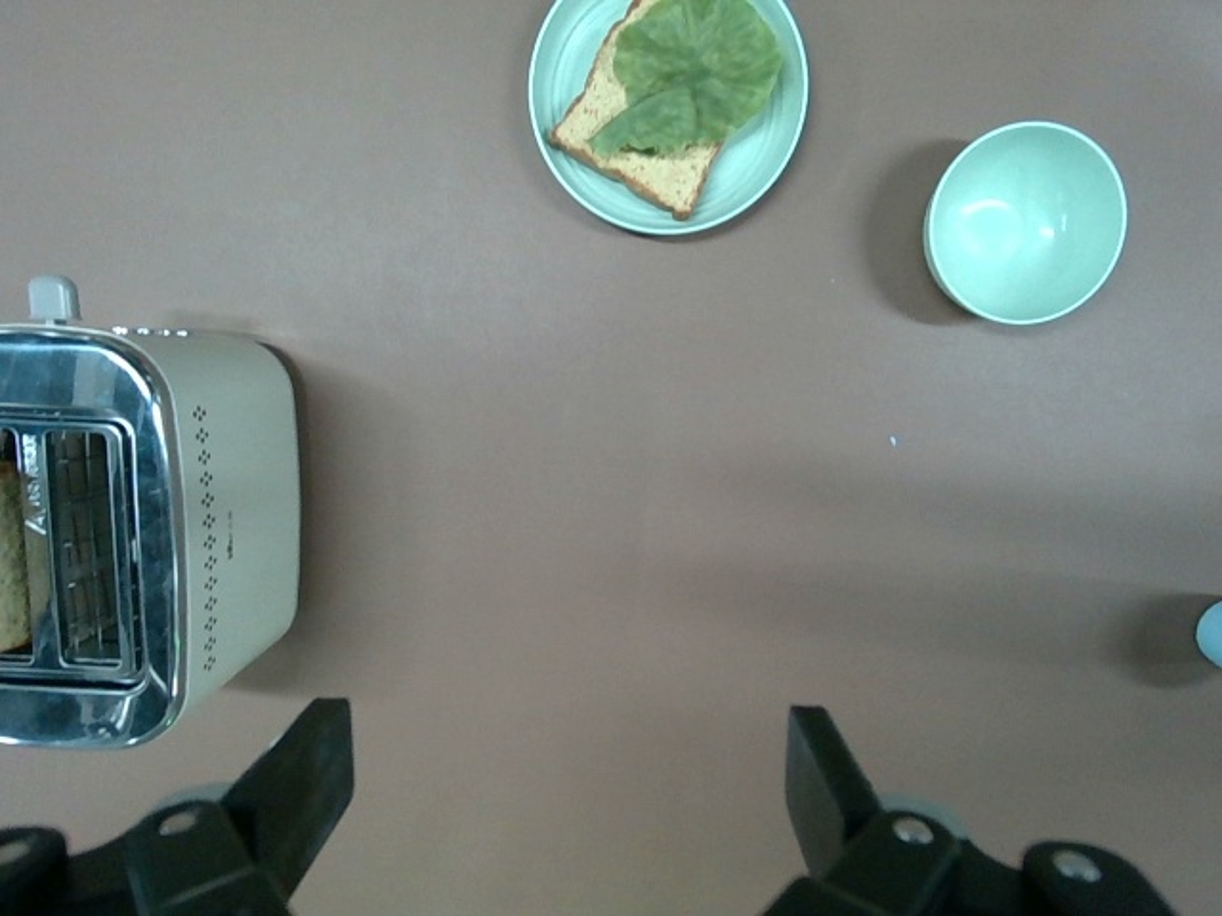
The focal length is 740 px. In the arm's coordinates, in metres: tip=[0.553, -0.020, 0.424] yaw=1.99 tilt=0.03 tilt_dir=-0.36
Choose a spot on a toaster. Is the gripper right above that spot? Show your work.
Toaster: at (149, 478)
Going straight down, the gripper lands at: (614, 487)
Error right in the image ≈ -0.256 m
Error up in the image ≈ 0.034 m
Image right, in the arm's axes = (cos(yaw), sin(yaw)) = (cos(1.99), sin(1.99)) = (-0.407, 0.913)
Image up, in the arm's axes = (-sin(yaw), cos(yaw)) = (-0.913, -0.407)
Move = error right × image right + error up × image up = -0.256 × (-0.407, 0.913) + 0.034 × (-0.913, -0.407) = (0.073, -0.248) m
Target = tip + move = (0.553, -0.020) + (0.073, -0.248) = (0.626, -0.268) m
Length of the move = √(0.073² + (-0.248)²) = 0.259 m
Lined up (within 0.02 m)? 0.259 ≥ 0.02, so no
